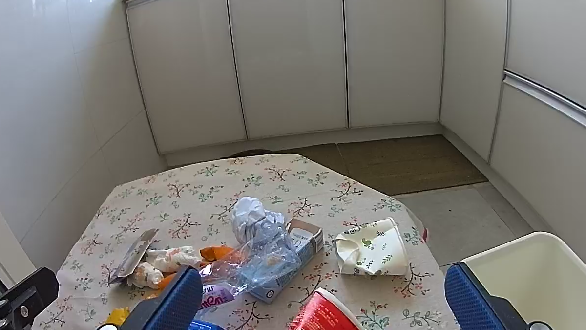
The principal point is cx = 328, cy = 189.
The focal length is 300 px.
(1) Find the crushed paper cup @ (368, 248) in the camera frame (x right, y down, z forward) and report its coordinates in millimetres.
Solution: (56, 80, 370)
